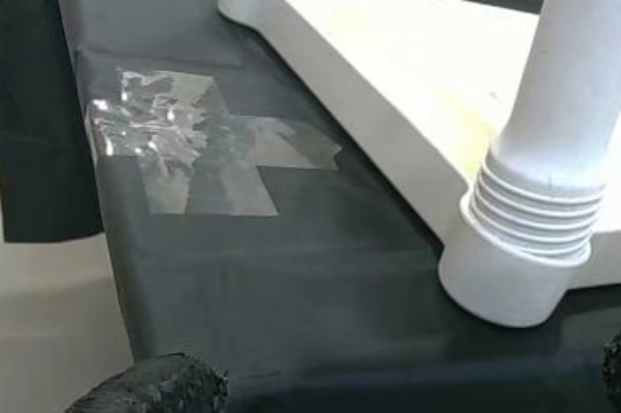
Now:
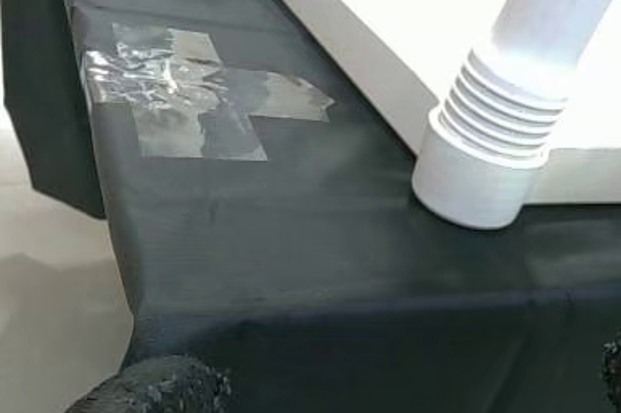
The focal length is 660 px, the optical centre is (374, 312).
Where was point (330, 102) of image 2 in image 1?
[338, 149]
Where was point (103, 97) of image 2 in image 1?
[110, 149]
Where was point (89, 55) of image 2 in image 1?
[94, 104]
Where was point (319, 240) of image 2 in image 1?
[332, 303]
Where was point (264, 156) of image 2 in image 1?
[274, 211]
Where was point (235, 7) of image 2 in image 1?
[239, 47]
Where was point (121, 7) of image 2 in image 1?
[125, 50]
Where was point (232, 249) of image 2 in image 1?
[245, 317]
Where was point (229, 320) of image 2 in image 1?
[244, 396]
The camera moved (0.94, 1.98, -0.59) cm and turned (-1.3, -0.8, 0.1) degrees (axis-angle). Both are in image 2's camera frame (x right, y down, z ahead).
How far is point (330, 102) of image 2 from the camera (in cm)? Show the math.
Same point in image 1: (338, 149)
Lens distortion: small
With the camera's turn undone = (338, 149) rotated by (1.3, 0.8, -0.1) degrees = (347, 133)
Parallax in y = 133 − 102 = 31 px
Pixels from centre = 133 − 312 = -179 px
Depth = (focal length × move down − pixels from centre × move ahead) ÷ parallax = (660 × 1.98 − (-179) × (-0.59)) ÷ 31 = (1306.8 − 105.61) ÷ 31 = 1201.19 ÷ 31 = 38.7 cm
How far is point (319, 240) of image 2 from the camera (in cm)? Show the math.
Same point in image 1: (332, 303)
Lens distortion: small
With the camera's turn undone = (332, 303) rotated by (1.3, 0.8, -0.1) degrees = (341, 288)
Parallax in y = 288 − 240 = 48 px
Pixels from centre = 288 − 312 = -24 px
Depth = (focal length × move down − pixels from centre × move ahead) ÷ parallax = (660 × 1.98 − (-24) × (-0.59)) ÷ 48 = (1306.8 − 14.16) ÷ 48 = 1292.64 ÷ 48 = 26.9 cm
